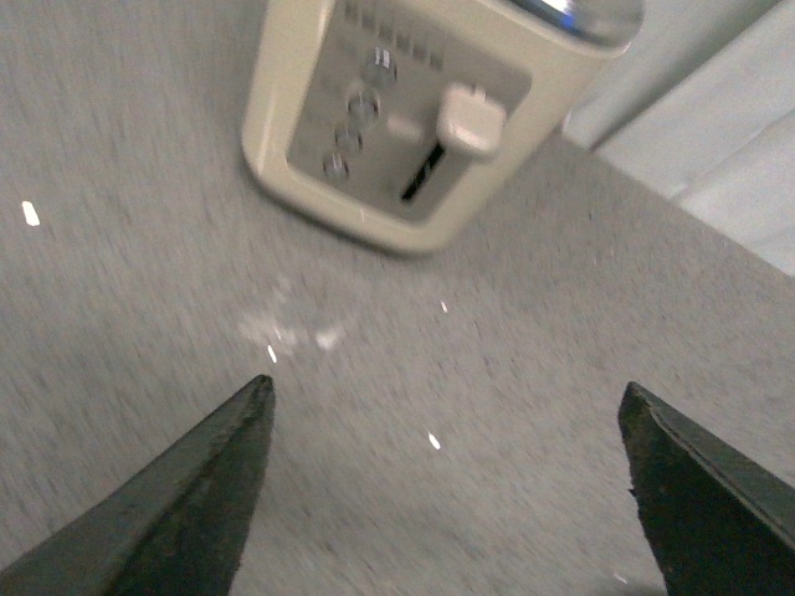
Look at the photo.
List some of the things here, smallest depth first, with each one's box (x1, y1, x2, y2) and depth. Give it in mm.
beige toaster: [242, 0, 642, 253]; 223 mm
white curtain: [564, 0, 795, 274]; 435 mm

